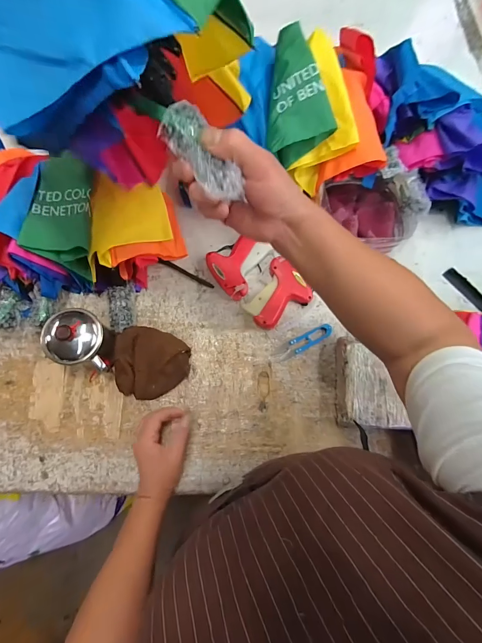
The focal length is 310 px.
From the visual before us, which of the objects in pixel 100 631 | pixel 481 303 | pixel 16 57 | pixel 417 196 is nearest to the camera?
pixel 16 57

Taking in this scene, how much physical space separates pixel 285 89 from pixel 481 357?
1.470 feet

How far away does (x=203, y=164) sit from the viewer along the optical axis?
256 millimetres

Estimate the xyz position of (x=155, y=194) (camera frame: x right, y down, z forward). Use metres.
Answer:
(-0.137, -0.204, 0.497)

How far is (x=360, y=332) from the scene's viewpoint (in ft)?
1.13

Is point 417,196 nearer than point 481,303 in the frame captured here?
Yes

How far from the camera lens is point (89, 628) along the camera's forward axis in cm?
31.1

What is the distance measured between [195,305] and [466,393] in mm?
413

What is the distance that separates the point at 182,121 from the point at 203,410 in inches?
15.84

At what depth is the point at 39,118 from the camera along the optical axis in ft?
0.81

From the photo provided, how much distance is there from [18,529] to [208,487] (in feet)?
1.55

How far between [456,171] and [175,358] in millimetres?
617

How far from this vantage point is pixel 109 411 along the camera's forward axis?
50.1 cm

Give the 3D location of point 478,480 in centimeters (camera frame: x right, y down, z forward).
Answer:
(15.2, 10.2, 19.8)

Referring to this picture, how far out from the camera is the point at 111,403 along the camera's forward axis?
503 mm

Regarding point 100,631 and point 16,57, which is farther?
point 100,631

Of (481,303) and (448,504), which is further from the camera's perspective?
(481,303)

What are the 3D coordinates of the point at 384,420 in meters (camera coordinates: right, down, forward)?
(0.223, 0.153, 0.482)

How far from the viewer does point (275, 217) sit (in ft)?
0.96

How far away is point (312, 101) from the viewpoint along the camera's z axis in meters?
0.46

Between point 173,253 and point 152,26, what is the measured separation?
363 millimetres

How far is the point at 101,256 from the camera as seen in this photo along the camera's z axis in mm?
454

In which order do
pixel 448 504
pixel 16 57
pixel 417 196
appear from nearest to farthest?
pixel 448 504
pixel 16 57
pixel 417 196
